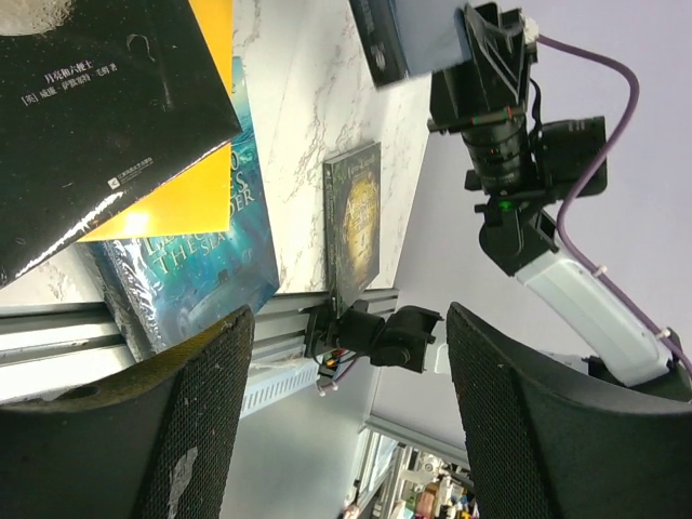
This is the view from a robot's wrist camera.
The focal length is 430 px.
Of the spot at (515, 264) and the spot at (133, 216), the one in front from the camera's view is the spot at (133, 216).
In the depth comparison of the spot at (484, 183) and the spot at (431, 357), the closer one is the spot at (484, 183).
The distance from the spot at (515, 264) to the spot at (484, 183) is 9.0 cm.
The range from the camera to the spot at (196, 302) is 31.9 cm.
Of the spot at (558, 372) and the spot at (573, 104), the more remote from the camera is the spot at (573, 104).
